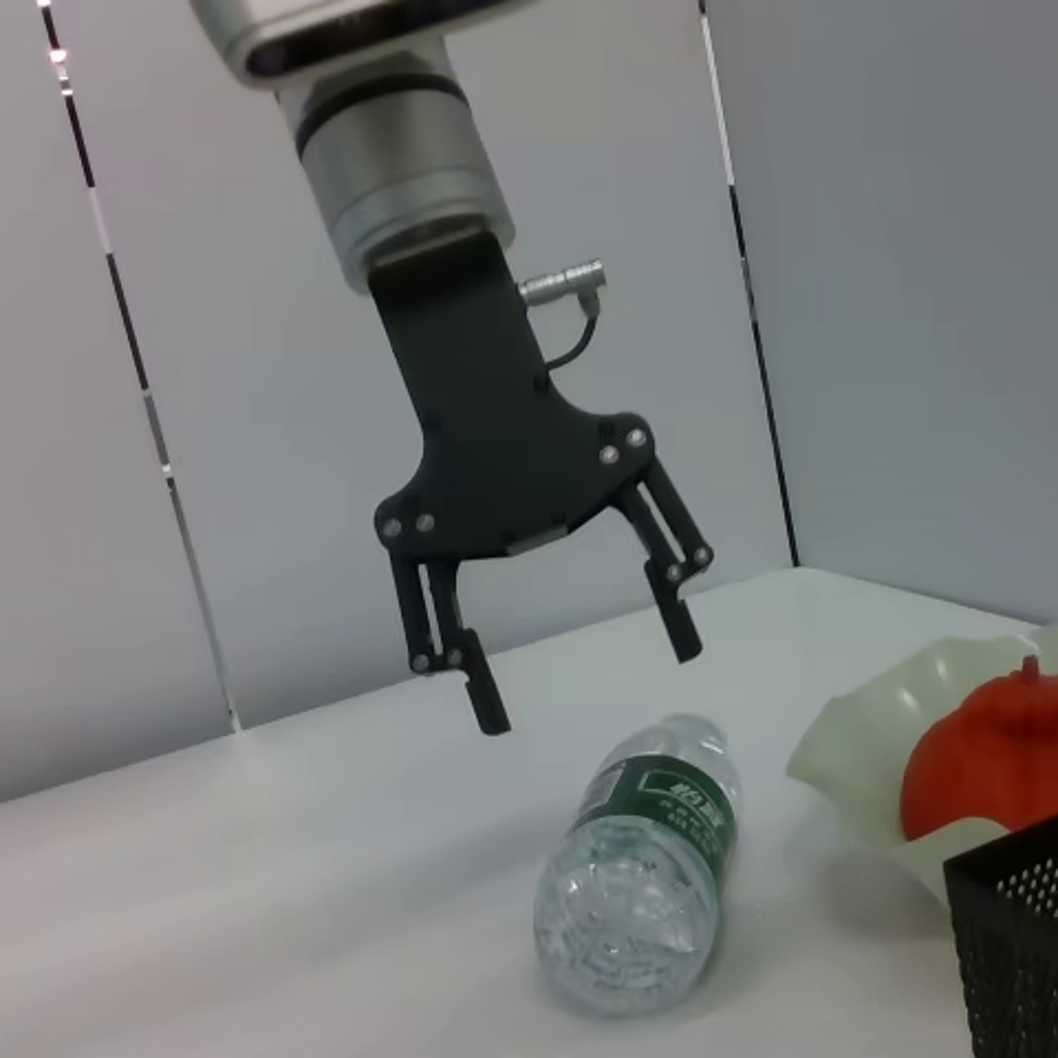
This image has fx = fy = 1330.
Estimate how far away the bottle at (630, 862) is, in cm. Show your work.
Real span ≈ 5.8 cm
Opposite edges: (553, 851), (725, 877)
Apparent span = √((725 - 553)² + (877 - 851)²) = 174 px
Distance from the camera = focal length × real span / apparent span = 1330 × 5.8 / 174 = 44.3 cm
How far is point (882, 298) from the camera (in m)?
0.81
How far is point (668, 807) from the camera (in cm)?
45.1
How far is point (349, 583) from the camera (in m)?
0.88
